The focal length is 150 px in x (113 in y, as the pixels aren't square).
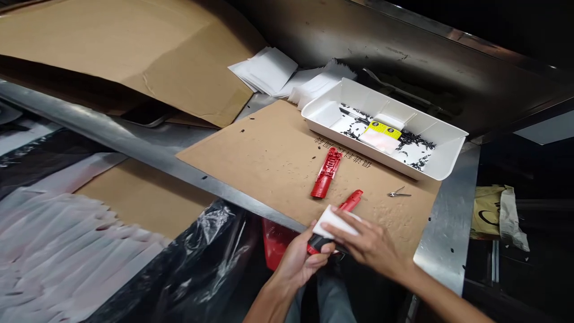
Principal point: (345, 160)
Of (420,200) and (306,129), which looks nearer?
(420,200)

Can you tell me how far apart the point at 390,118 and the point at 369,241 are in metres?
0.388

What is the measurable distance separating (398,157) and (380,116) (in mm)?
165

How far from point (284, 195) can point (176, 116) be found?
360 millimetres

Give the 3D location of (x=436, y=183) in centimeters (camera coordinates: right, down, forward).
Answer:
(24.5, 8.1, 39.3)

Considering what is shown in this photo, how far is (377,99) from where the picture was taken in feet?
1.275

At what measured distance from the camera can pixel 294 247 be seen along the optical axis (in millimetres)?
227

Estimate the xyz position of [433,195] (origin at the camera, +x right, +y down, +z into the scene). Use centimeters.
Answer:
(22.3, 11.9, 37.2)

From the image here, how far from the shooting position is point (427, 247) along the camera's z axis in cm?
31.0

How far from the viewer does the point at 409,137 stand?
0.437 meters

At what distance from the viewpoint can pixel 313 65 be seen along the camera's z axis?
0.555 meters

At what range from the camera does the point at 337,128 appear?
409 mm

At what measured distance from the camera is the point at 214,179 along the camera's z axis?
303 mm

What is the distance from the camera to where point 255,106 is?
48.5 cm

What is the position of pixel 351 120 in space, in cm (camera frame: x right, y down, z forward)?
(1.7, -15.7, 43.3)

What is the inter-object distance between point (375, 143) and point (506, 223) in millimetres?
691

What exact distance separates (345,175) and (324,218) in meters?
0.137

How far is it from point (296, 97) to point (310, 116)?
107 mm

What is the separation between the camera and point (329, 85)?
0.370 m
